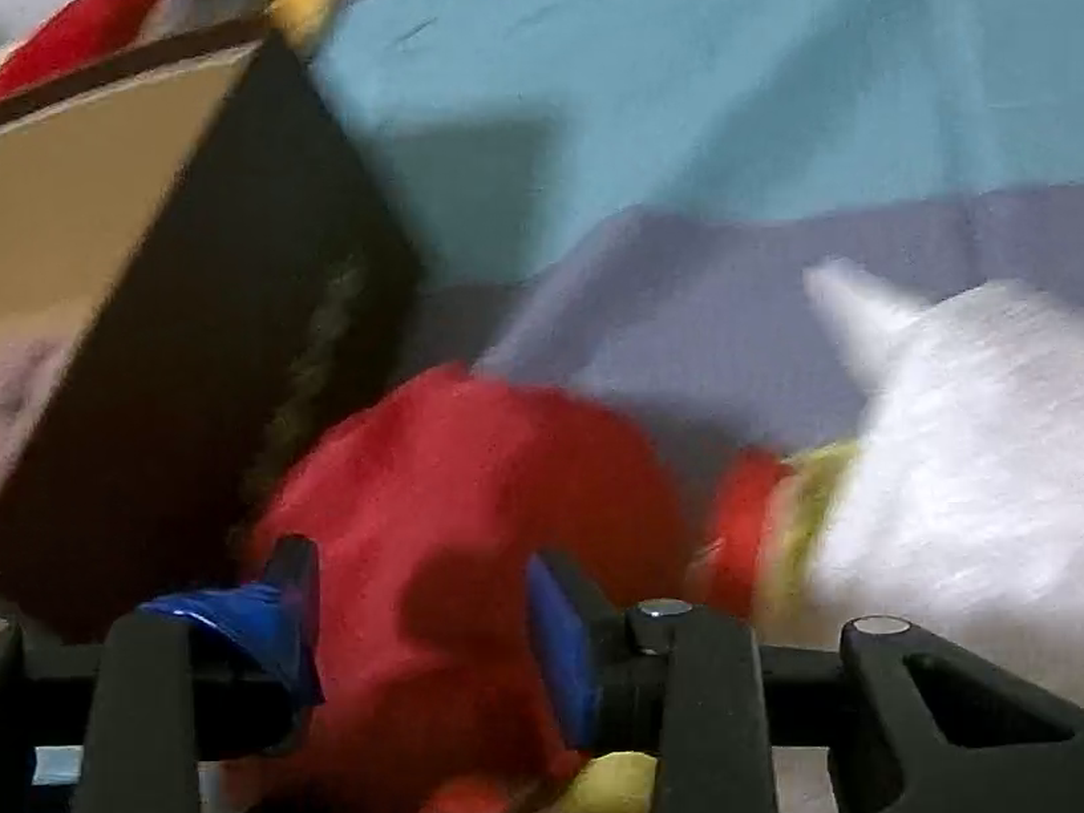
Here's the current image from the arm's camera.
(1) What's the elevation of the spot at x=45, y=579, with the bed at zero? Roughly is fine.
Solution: 9 cm
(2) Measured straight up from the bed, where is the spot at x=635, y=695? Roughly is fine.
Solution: 11 cm
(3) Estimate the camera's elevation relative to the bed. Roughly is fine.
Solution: 21 cm
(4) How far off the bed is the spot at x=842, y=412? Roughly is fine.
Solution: 0 cm
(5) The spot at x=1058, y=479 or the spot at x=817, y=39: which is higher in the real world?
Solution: the spot at x=1058, y=479
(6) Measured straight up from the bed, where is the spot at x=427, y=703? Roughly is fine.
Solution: 6 cm
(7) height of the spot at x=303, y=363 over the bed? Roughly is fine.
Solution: 4 cm
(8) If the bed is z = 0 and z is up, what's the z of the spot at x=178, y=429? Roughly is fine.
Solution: 7 cm
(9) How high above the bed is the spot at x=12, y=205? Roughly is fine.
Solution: 6 cm
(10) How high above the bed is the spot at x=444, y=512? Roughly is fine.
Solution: 7 cm
